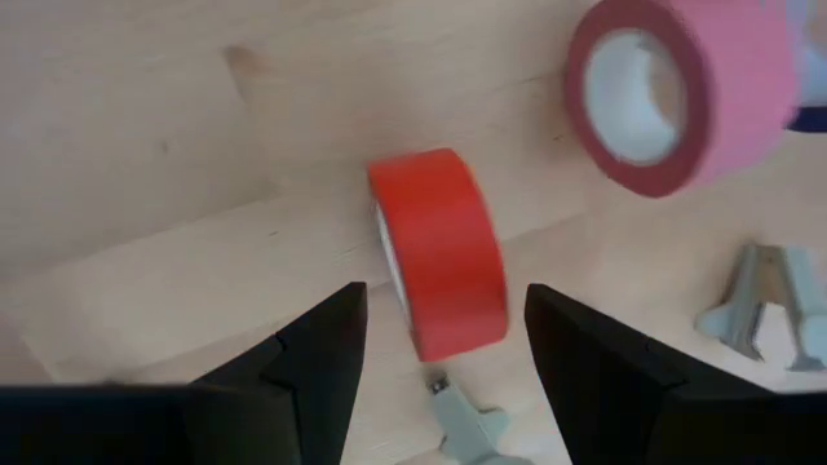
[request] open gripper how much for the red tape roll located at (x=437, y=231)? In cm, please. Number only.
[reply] 2.6
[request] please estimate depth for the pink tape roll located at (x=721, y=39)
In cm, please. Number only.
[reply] 9.6
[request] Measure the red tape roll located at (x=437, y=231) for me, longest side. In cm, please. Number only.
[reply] 5.5
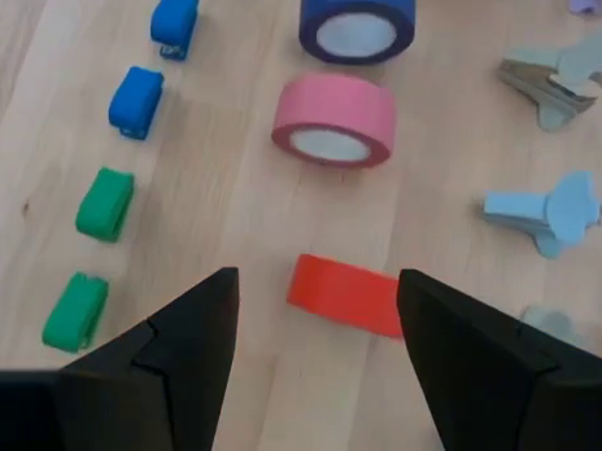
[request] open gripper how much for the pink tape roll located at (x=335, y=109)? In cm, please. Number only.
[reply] 5.7
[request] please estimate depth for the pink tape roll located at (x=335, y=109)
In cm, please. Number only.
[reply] 18.5
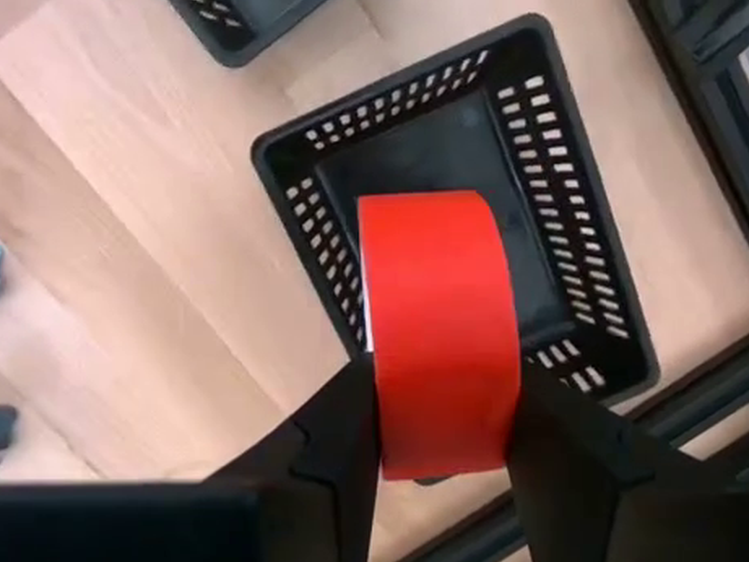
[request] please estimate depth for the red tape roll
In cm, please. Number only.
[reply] 8.8
